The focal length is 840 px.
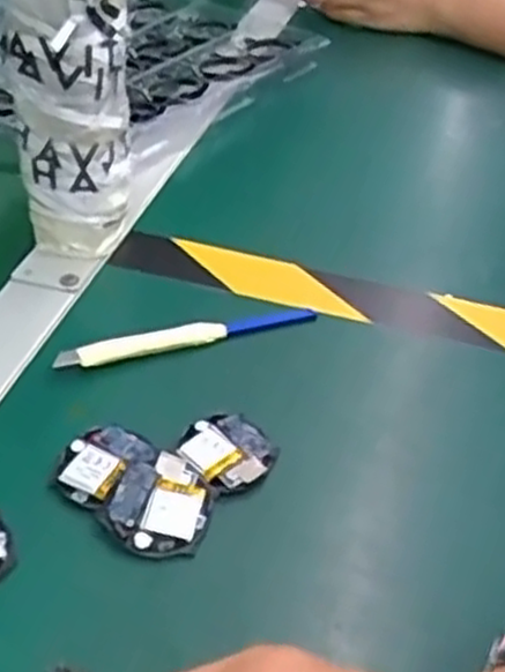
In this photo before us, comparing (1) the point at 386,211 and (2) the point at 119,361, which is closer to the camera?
(2) the point at 119,361

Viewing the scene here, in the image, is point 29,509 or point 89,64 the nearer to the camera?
point 29,509

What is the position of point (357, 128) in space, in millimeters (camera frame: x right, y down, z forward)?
(95, -188, 751)

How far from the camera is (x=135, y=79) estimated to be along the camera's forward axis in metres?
0.668

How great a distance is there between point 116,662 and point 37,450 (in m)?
0.106

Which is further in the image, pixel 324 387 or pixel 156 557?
pixel 324 387

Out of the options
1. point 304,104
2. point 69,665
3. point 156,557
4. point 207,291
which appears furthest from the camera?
point 304,104

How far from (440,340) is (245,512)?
6.22 inches

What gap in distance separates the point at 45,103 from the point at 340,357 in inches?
8.00

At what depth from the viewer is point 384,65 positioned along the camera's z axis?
76.6cm

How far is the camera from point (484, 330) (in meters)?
0.477

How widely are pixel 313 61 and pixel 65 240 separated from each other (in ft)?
1.048

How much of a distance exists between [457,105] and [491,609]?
20.27 inches

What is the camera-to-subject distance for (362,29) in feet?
2.672

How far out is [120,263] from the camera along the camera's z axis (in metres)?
0.499

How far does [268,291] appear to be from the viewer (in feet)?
1.604

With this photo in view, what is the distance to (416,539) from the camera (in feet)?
1.202

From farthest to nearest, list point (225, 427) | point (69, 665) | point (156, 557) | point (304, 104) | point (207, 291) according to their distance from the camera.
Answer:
point (304, 104)
point (207, 291)
point (225, 427)
point (156, 557)
point (69, 665)

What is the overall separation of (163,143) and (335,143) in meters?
0.216

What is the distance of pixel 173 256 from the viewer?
51.0 cm

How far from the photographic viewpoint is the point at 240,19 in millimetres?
754

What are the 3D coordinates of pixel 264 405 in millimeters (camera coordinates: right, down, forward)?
(6, 34, 416)

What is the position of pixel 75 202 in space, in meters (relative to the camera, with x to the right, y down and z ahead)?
(-0.098, -0.074, 0.471)
